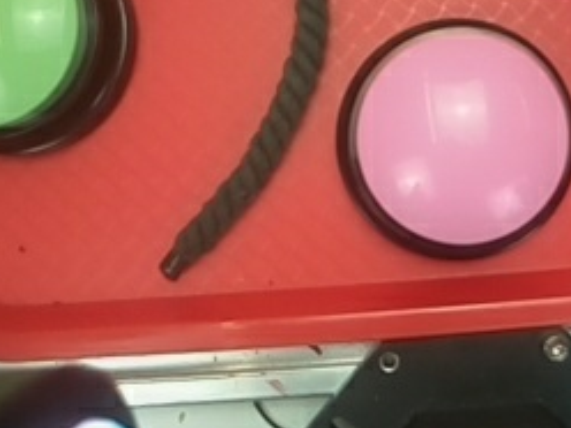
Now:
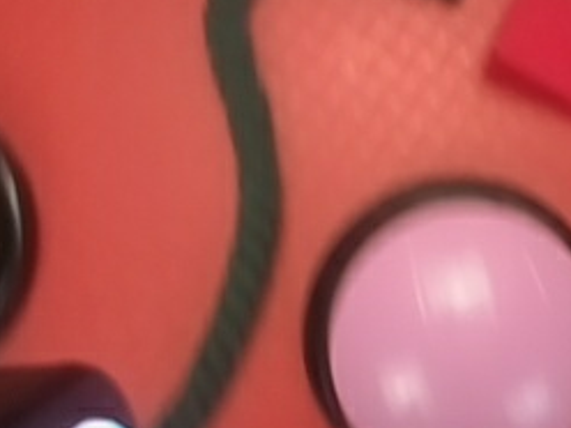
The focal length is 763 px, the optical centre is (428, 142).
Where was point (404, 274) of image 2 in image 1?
[418, 81]
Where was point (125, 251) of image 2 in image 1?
[204, 63]
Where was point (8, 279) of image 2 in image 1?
[114, 75]
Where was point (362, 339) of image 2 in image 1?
[382, 127]
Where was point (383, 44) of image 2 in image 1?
out of view
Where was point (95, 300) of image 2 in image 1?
[179, 98]
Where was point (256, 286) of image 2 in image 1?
[304, 96]
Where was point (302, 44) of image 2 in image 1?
out of view
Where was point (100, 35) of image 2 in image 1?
out of view
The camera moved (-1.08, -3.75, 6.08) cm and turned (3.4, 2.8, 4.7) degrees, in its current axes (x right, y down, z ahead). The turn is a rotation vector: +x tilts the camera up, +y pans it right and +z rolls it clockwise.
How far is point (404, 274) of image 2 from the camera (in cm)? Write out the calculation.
Same point in image 1: (418, 81)
Lens distortion: small
With the camera's turn undone = (418, 81) rotated by (-3.4, -2.8, -4.7) degrees = (378, 129)
Disparity in y = 129 - 274 = -145 px
Pixels from centre = 129 - 142 = -13 px
Depth = (focal length * move down - pixels from centre * move ahead) / disparity = (763 * (-3.75) - (-13) * 6.08) / (-145) = (-2861.25 - (-79.04)) / (-145) = -2782.21 / (-145) = 19.2 cm
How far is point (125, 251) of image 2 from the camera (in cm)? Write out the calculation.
Same point in image 1: (204, 63)
Lens distortion: small
With the camera's turn undone = (204, 63) rotated by (-3.4, -2.8, -4.7) degrees = (160, 128)
Disparity in y = 128 - 251 = -123 px
Pixels from centre = 128 - 142 = -14 px
Depth = (focal length * move down - pixels from centre * move ahead) / disparity = (763 * (-3.75) - (-14) * 6.08) / (-123) = (-2861.25 - (-85.12)) / (-123) = -2776.13 / (-123) = 22.6 cm
